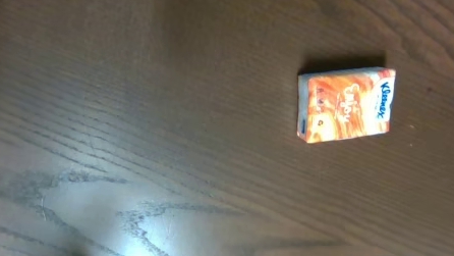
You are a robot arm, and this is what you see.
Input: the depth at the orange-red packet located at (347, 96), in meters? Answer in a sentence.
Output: The distance from the camera to the orange-red packet located at (347, 96) is 0.257 m.
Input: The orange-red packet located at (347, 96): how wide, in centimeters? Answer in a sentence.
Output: The breadth of the orange-red packet located at (347, 96) is about 5.4 cm.
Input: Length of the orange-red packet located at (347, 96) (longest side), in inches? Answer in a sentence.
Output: Measured along its longest side, the orange-red packet located at (347, 96) is about 3.0 in.
